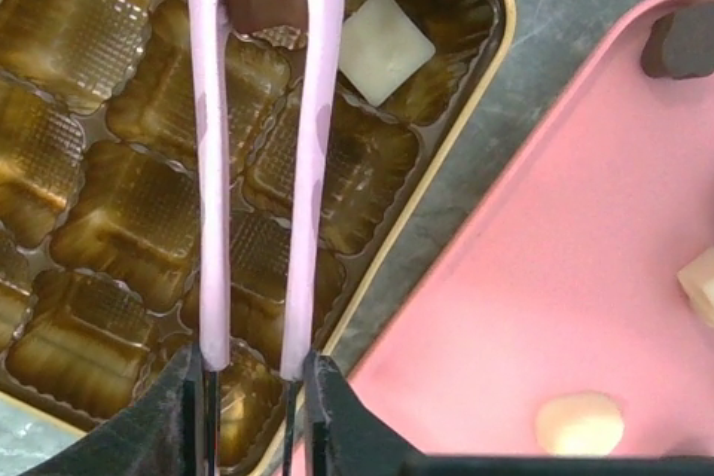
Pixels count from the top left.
- Scanning the camera image from right to left, does the brown chocolate located at (695, 42) show up later than the gripper?
1: yes 2: no
- 2
- Would the brown chocolate located at (695, 42) have to move rightward in the picture to reach its centre?
1: no 2: yes
- 1
- In the picture, is moving to the pink tray located at (546, 314) from the centre a move away from or towards the right edge?
1: towards 2: away from
- 1
